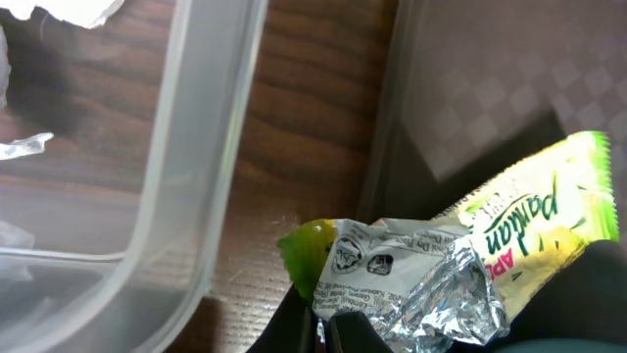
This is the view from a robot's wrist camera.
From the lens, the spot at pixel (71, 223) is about 12.0 centimeters away.
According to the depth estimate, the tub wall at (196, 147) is 12.7 centimeters from the camera.
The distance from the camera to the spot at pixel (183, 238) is 12.7 centimeters.
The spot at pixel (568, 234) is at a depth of 12.3 centimeters.
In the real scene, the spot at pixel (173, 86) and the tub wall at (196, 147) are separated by 2.5 centimeters, point to point.
